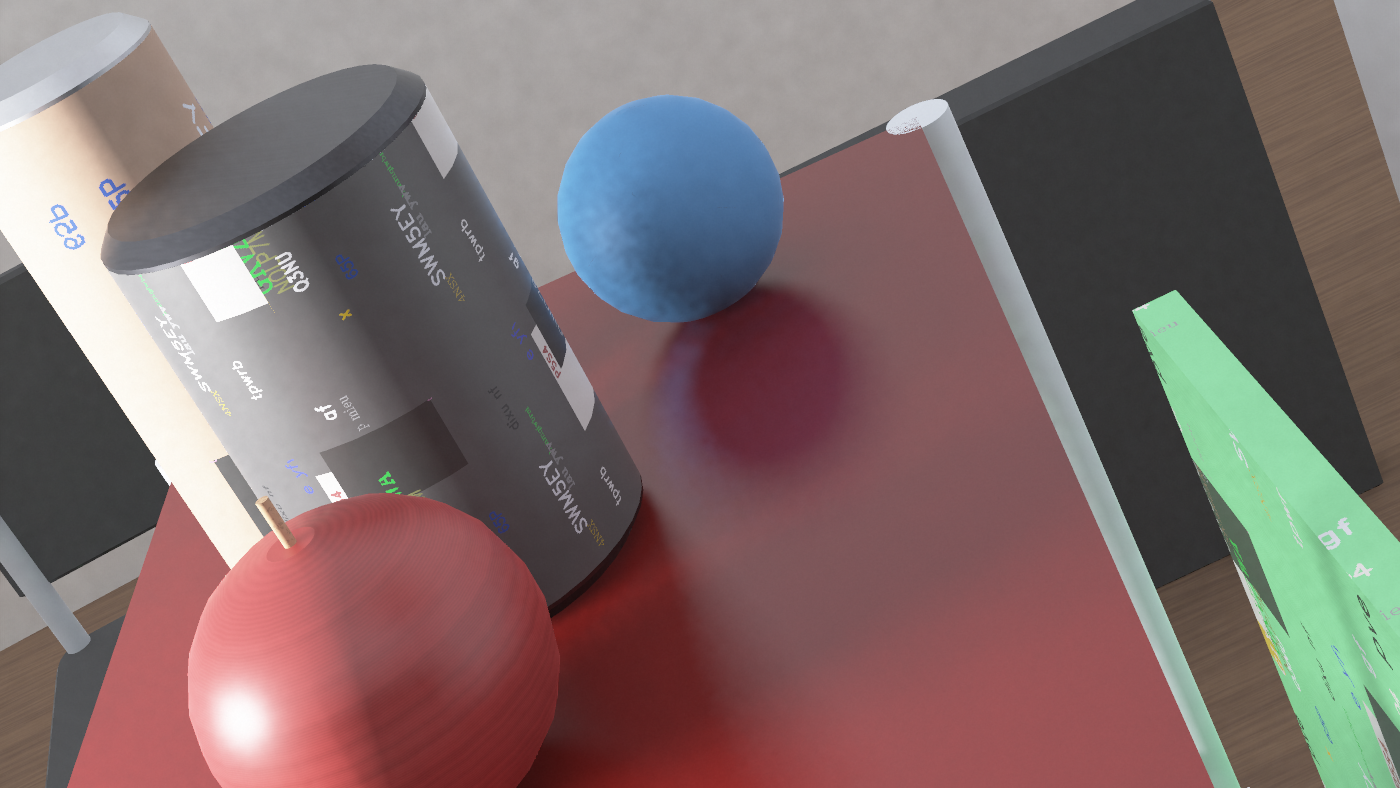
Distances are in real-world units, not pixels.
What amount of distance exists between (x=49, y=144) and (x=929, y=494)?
20.3 cm

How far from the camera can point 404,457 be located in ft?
1.362

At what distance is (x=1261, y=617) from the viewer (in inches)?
36.96

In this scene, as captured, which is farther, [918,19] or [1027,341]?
[918,19]

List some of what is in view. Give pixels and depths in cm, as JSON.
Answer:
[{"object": "can", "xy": [372, 324], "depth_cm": 40.4}]

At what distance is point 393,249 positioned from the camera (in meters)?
0.403

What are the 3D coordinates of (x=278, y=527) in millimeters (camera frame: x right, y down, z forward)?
(-75, 24, 372)

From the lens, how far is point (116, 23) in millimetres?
467

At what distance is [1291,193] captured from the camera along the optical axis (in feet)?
9.444

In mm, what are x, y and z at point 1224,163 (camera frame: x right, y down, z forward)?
(520, -229, 2076)

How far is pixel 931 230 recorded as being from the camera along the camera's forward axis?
1.698 ft

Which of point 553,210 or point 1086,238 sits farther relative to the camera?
point 553,210

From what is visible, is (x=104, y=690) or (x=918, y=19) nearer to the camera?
(x=104, y=690)

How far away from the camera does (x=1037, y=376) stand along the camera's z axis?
2.004ft

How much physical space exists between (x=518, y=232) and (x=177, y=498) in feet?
9.386

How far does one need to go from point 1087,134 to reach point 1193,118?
0.350 feet

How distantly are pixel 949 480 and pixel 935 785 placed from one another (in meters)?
0.089

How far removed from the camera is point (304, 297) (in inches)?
15.68
